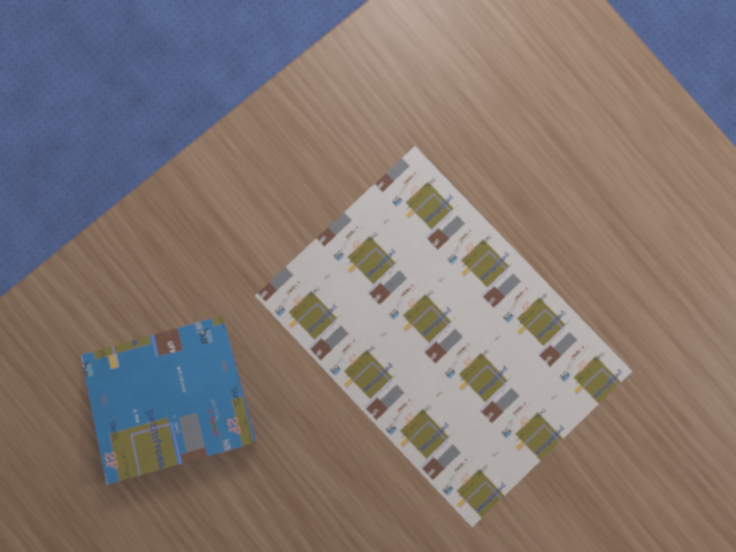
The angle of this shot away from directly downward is 5°.
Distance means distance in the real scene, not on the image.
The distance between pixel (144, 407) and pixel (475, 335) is 0.317 m.
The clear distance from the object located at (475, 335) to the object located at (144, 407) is 0.036 m.
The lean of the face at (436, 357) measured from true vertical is 90°.
